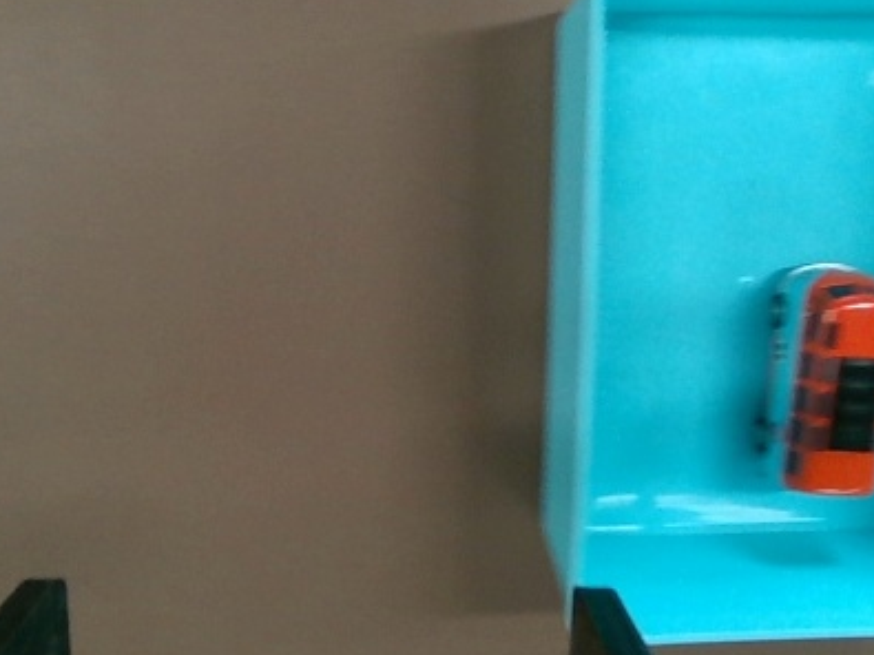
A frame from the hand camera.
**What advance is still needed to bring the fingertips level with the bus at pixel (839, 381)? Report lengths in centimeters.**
approx. 25.2 cm

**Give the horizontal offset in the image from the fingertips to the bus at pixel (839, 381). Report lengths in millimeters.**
237 mm right

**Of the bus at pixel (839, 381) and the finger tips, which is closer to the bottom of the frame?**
the finger tips

